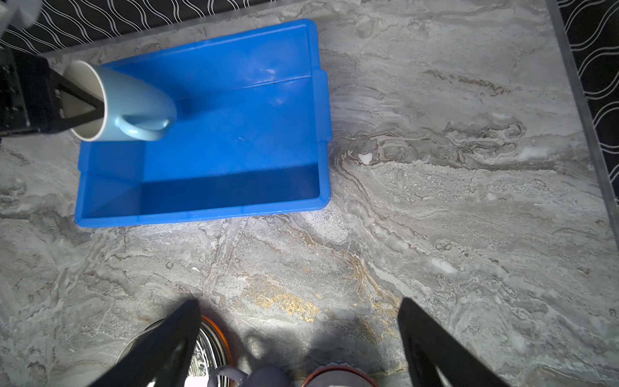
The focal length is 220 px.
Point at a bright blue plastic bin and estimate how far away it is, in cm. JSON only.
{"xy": [239, 159], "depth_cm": 37.8}
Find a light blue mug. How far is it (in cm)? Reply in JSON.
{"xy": [140, 109], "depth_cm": 27.6}
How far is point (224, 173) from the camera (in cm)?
38.0
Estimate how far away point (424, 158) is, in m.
0.33
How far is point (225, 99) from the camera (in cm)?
40.4
